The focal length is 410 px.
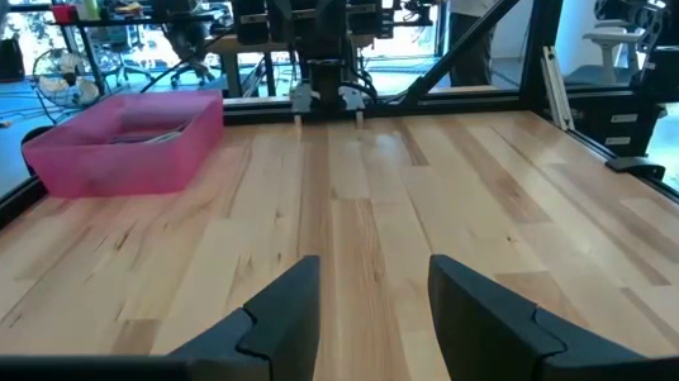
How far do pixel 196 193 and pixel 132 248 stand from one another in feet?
0.390

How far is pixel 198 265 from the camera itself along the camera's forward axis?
14.61 inches

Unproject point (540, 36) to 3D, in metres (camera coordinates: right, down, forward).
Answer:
(0.326, -0.250, 0.670)

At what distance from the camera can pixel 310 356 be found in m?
0.088

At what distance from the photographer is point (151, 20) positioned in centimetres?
369.5

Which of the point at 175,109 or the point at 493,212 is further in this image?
the point at 175,109

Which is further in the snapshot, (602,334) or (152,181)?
(152,181)

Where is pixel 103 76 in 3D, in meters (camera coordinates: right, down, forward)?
(-2.396, -1.154, 4.176)

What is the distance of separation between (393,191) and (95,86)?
4560 mm

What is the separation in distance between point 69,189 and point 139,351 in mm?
304

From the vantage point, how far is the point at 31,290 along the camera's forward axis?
348 millimetres

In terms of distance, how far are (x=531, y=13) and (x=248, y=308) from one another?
2.457 feet

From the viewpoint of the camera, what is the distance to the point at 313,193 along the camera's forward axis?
1.598 ft

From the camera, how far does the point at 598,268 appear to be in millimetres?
339

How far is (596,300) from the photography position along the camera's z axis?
12.03 inches

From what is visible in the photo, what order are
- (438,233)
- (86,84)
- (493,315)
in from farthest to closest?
(86,84) > (438,233) > (493,315)

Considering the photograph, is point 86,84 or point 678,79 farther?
point 86,84

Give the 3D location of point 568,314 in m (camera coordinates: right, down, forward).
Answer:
(0.168, 0.091, 0.295)

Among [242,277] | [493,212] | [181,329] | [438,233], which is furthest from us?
[493,212]

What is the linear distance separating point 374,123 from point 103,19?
404.0 cm

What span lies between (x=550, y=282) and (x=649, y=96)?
0.598m

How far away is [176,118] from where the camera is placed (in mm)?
712

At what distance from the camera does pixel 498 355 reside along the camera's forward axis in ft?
0.225
